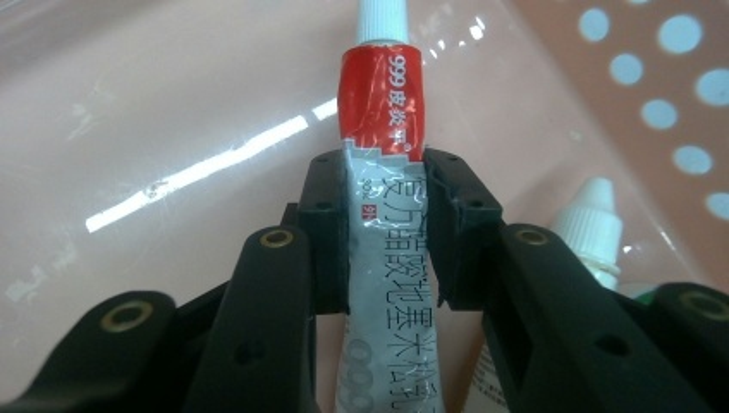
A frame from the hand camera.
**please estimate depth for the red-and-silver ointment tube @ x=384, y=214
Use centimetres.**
Approximately 9.4 centimeters.

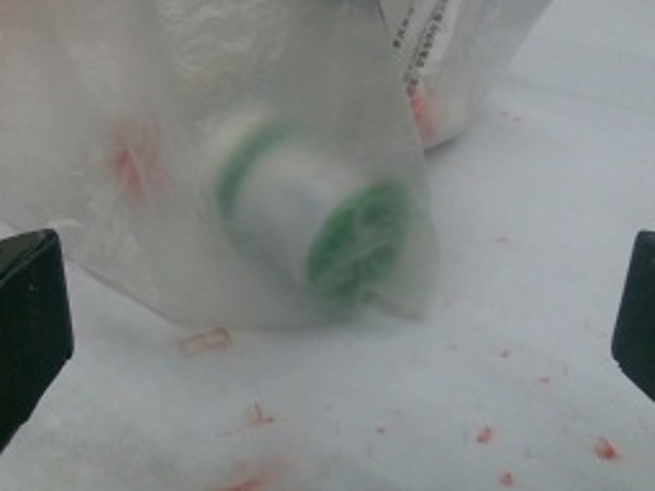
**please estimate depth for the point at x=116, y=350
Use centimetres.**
Approximately 14.7 centimeters.

